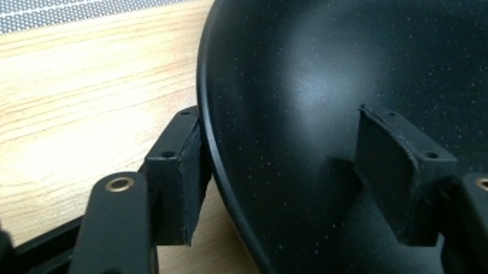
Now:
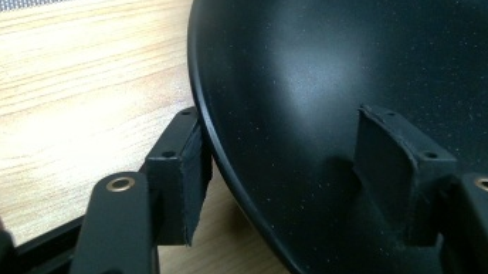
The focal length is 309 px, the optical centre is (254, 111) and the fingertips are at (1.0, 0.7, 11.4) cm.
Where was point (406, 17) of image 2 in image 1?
[422, 39]
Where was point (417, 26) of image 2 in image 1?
[435, 50]
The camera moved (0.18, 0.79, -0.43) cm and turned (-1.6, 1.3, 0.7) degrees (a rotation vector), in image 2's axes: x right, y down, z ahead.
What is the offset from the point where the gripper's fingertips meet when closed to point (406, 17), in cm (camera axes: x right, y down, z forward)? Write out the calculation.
Match in image 1: (422, 39)
Lens distortion: small
With the camera's turn undone = (422, 39) rotated by (1.6, -1.3, -0.7) degrees = (413, 29)
Shift in y = 29 - 17 = 12 px
Pixels from centre = 29 - 111 = -82 px
Depth = (focal length * move down - pixels from centre * move ahead) / shift = (309 * 0.79 - (-82) * (-0.43)) / 12 = (244.11 - 35.26) / 12 = 208.85 / 12 = 17.4 cm
Right of the camera = (x - centre x) * depth / focal length = (406 - 254) * 17.4 / 309 = 8.6 cm
Down from the camera = (y - centre y) * depth / focal length = (17 - 111) * 17.4 / 309 = -5.3 cm
From the fingertips = (right, down, depth) - fingertips = (8.6, -5.3, 17.4) - (1.0, 0.7, 11.4) = (7.6, -6.0, 6.0) cm
Between the fingers? no
